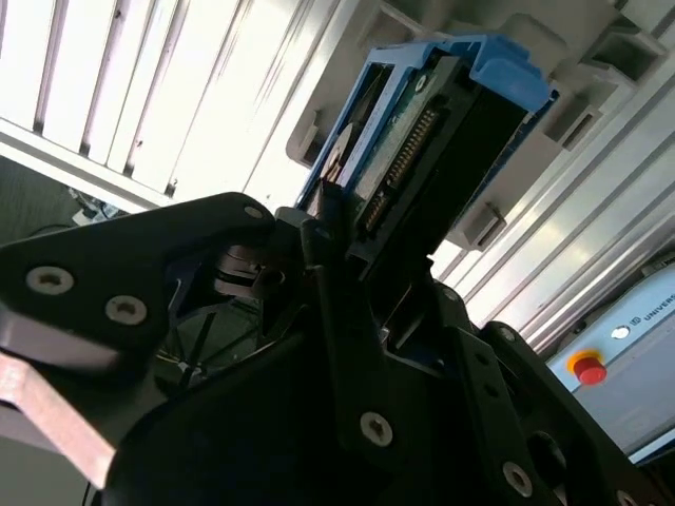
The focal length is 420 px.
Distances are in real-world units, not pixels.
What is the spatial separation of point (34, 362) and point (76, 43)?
14.01 inches

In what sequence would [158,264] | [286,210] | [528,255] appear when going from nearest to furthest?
[158,264] → [286,210] → [528,255]

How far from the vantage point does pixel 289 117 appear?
13.92 inches

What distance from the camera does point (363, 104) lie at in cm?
18.3

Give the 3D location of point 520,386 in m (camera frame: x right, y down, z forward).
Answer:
(0.047, 0.034, 0.105)

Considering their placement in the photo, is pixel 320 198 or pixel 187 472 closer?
pixel 187 472

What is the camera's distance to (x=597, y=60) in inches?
11.94

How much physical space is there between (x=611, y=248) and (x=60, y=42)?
1.727 feet

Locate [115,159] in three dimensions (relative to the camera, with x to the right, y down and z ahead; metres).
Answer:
(-0.199, -0.083, 0.376)

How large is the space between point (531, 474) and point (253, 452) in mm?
47

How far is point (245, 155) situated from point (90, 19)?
153mm

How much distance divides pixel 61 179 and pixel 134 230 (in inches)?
14.60

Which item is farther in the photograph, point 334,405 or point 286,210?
point 286,210

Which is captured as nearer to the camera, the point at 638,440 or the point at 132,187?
the point at 132,187

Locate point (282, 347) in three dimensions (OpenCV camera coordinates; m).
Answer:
(-0.010, 0.019, 0.082)

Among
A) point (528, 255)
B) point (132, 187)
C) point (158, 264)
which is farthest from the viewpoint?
point (528, 255)

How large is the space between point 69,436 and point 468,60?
113 mm

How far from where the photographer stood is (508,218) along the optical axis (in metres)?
0.400

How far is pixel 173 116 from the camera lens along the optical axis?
0.356m

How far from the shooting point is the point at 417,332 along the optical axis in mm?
120

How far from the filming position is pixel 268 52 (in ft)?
1.072

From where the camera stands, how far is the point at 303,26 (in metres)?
0.317

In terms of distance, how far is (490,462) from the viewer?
0.069m
